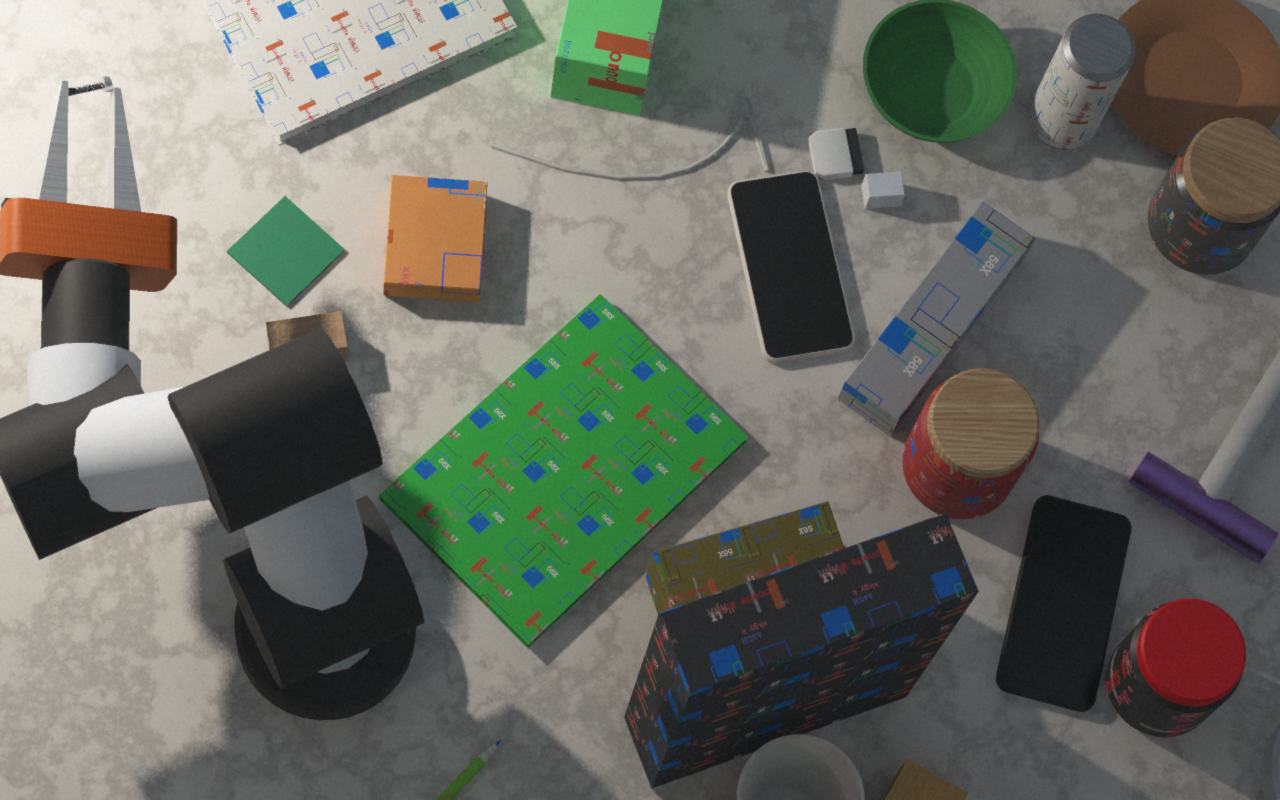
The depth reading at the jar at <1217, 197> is 2.3 m.
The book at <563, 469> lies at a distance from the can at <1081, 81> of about 0.5 m.
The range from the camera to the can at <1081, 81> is 2.3 m.
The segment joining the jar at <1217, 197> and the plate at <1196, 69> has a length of 0.2 m.
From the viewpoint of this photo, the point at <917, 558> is 2.0 m away.
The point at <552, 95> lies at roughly 2.4 m from the camera.
